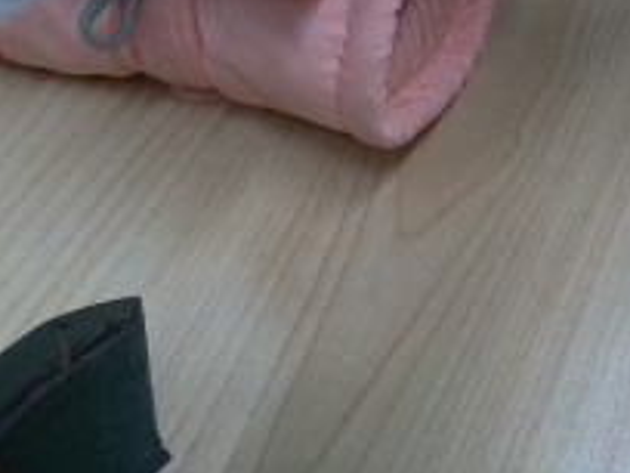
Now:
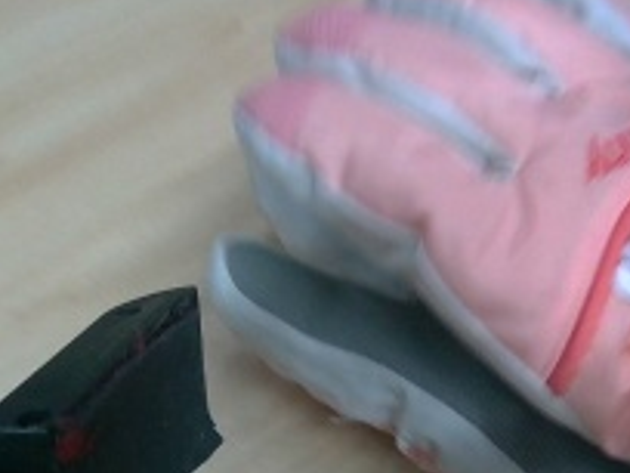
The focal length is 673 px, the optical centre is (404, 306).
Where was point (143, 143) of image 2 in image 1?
out of view
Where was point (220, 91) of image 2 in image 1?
out of view
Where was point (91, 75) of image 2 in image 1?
out of view
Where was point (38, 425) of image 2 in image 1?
on the gripper
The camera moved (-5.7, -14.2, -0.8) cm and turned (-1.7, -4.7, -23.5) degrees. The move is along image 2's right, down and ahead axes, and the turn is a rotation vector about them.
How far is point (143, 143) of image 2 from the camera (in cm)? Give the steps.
Same point in image 1: out of view, so can't triangulate
Depth ≈ 22.1 cm
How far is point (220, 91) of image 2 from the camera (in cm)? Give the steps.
Same point in image 1: out of view, so can't triangulate
Depth ≈ 23.5 cm
